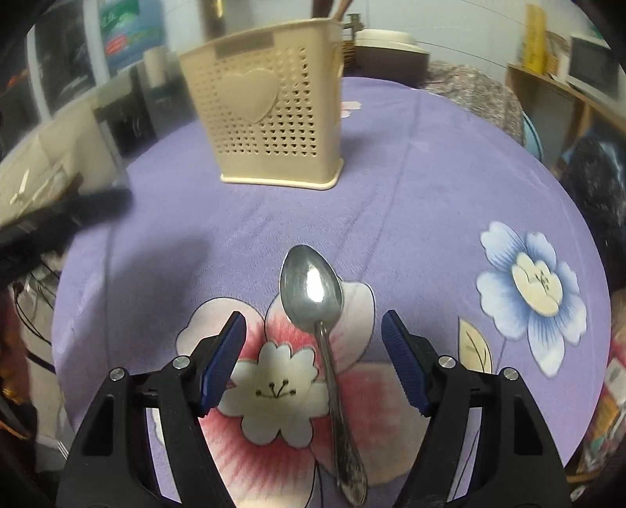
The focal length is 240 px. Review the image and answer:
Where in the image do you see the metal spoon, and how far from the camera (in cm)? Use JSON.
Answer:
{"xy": [313, 289], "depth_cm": 13.9}

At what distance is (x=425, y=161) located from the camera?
0.25 metres

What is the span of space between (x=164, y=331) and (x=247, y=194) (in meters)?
0.15

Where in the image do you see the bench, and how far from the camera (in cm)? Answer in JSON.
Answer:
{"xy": [411, 203], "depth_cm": 20.3}

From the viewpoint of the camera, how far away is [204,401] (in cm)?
6.1

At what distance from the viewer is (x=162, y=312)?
0.15 meters

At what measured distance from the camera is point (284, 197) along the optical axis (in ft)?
0.73

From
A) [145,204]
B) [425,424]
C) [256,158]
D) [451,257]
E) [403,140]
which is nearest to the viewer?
[425,424]

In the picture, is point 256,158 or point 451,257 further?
point 256,158

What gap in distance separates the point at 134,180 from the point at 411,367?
425 millimetres

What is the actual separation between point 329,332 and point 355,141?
0.25 meters

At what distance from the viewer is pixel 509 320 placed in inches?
4.86

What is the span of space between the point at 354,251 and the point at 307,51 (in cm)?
15.2

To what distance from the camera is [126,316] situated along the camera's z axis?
150 millimetres

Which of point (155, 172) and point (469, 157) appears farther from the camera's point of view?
point (155, 172)

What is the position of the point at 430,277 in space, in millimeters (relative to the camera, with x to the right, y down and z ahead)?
(83, 18, 155)

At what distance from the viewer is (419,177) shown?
8.97 inches

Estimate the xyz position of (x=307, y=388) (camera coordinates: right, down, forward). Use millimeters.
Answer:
(-3, 75, 117)

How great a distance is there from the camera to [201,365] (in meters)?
0.07
